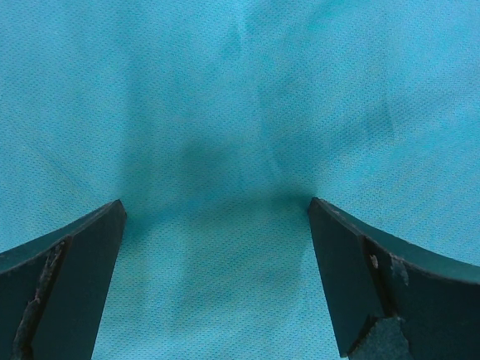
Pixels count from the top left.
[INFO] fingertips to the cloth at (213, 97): 0.052 metres.
